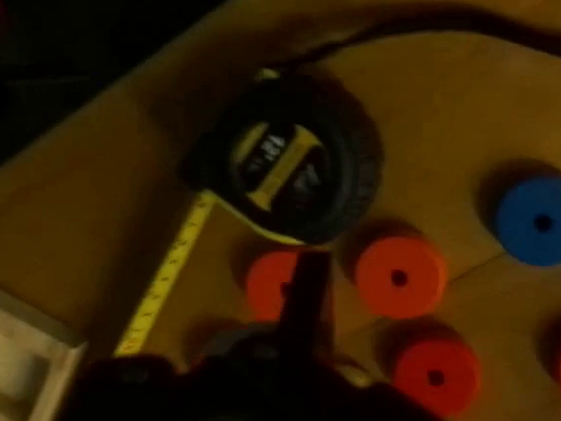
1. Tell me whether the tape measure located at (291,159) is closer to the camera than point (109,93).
Yes.
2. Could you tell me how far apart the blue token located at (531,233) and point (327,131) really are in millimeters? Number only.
91
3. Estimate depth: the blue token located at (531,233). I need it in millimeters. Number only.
278
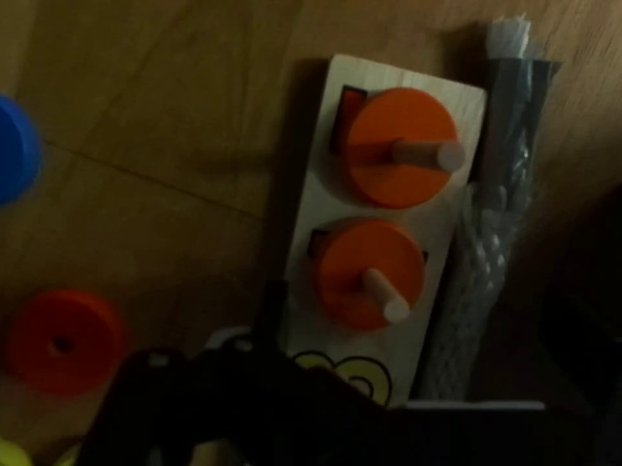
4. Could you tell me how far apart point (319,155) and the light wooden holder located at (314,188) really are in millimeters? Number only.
11
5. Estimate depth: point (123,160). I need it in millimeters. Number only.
164
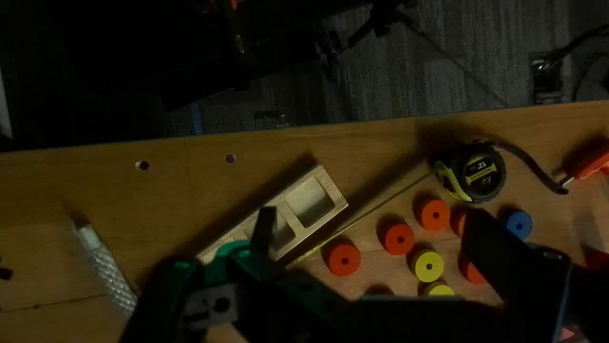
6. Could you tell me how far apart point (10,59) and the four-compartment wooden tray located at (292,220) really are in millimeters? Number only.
1175
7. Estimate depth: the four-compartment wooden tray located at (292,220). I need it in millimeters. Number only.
356
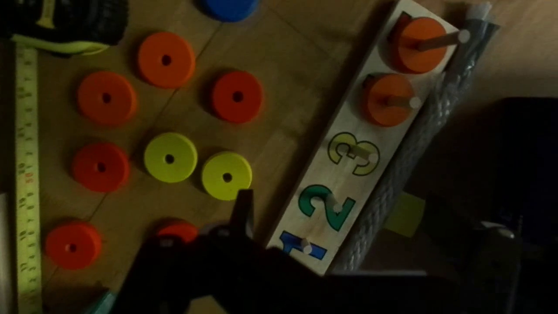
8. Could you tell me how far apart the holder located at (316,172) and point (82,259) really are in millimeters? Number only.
191
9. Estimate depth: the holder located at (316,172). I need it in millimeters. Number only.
243
